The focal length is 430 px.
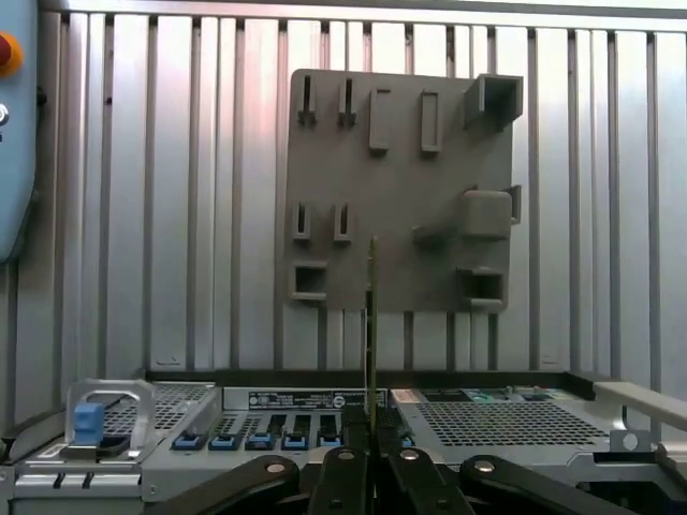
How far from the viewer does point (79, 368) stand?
0.375 m

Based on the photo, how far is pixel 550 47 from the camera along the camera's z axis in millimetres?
406

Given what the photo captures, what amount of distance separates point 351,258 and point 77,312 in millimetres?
250

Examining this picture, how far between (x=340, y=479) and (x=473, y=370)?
30.7cm

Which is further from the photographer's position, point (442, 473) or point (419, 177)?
point (419, 177)

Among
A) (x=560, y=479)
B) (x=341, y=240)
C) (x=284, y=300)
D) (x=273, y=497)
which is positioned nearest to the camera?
(x=273, y=497)

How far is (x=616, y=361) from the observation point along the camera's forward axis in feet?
1.308

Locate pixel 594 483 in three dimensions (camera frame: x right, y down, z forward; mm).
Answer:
(146, 127, 243)

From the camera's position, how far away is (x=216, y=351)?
0.382 m

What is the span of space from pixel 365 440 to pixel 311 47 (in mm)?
369

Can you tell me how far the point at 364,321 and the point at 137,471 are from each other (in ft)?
0.722

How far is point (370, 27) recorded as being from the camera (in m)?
0.403

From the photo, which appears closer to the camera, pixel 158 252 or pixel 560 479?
pixel 560 479

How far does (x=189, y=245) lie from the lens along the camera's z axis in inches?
15.17

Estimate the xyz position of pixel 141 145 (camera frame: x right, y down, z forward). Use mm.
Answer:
(-183, -108, 385)

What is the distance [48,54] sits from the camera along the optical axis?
38.3 centimetres

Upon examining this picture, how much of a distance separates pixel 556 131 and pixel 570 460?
0.991 ft

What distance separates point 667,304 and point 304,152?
0.372 m

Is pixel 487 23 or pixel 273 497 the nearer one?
pixel 273 497

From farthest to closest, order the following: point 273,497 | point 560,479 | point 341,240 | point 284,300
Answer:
point 284,300 → point 341,240 → point 560,479 → point 273,497

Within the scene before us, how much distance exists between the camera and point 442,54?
401mm

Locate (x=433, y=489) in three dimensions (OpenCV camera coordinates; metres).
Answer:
(0.021, 0.051, 0.095)

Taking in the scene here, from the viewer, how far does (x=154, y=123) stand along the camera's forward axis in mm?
388
